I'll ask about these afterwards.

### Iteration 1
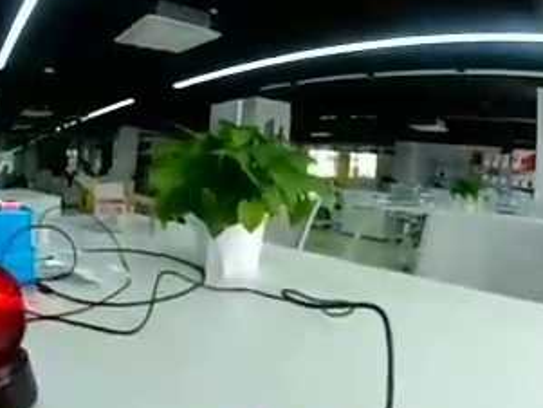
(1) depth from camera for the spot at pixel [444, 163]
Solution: The photo places the spot at pixel [444, 163] at a depth of 511 centimetres.
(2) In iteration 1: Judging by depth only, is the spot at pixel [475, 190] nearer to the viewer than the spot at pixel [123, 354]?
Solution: No.
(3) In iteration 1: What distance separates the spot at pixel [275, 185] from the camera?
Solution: The depth of the spot at pixel [275, 185] is 69 centimetres.

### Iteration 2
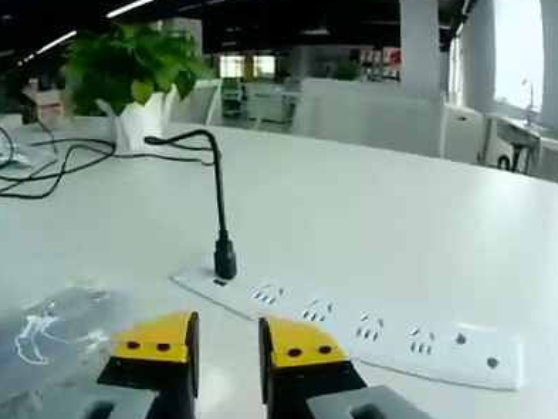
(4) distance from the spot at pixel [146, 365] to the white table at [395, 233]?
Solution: Measured point to point, the spot at pixel [146, 365] and the white table at [395, 233] are 31 centimetres apart.
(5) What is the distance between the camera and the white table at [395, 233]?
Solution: The camera is separated from the white table at [395, 233] by 33 centimetres.
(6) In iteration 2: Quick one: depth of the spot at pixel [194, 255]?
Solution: Looking through the camera, the spot at pixel [194, 255] is about 28 centimetres away.

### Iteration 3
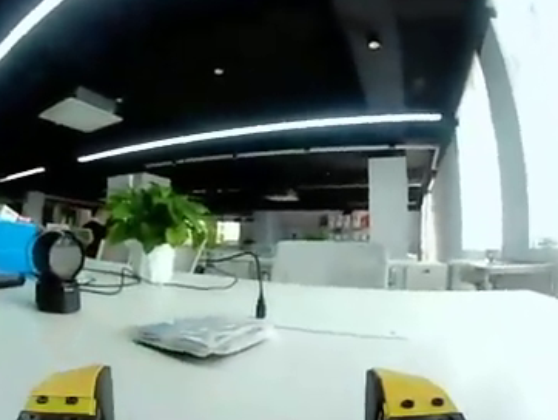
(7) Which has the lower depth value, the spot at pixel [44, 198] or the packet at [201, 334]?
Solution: Between the spot at pixel [44, 198] and the packet at [201, 334], the one closer to the camera is the packet at [201, 334].
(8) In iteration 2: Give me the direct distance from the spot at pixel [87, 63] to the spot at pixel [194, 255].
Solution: The spot at pixel [194, 255] lies at a distance from the spot at pixel [87, 63] of about 53 centimetres.
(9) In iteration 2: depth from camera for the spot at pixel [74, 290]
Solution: The camera is separated from the spot at pixel [74, 290] by 21 centimetres.

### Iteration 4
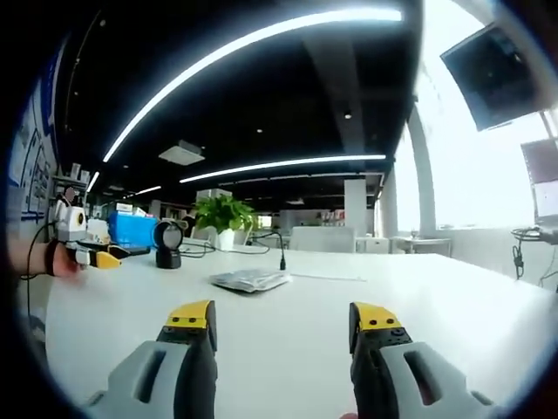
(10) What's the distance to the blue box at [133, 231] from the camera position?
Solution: From the lens, the blue box at [133, 231] is about 57 centimetres away.
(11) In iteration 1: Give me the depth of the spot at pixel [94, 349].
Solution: The camera sees the spot at pixel [94, 349] at a depth of 41 centimetres.
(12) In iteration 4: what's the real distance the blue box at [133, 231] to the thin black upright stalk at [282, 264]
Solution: distance from the blue box at [133, 231] to the thin black upright stalk at [282, 264] is roughly 65 centimetres
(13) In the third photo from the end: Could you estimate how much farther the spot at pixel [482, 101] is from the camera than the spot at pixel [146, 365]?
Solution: Seen from the camera, the spot at pixel [482, 101] lies further off than the spot at pixel [146, 365] by about 322 centimetres.
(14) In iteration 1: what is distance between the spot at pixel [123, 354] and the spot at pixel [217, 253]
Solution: Taking depth into account, the spot at pixel [123, 354] and the spot at pixel [217, 253] are 36 centimetres apart.
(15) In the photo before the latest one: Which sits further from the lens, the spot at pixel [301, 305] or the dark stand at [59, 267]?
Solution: Ranking the dark stand at [59, 267] and the spot at pixel [301, 305] by depth, the farther comes out as the spot at pixel [301, 305].
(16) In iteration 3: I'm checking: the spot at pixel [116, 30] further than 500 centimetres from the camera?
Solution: No.
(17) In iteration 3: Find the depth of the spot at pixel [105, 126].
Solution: The distance from the camera to the spot at pixel [105, 126] is 406 centimetres.
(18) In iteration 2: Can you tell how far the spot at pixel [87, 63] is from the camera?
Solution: The spot at pixel [87, 63] lies at roughly 49 centimetres from the camera.
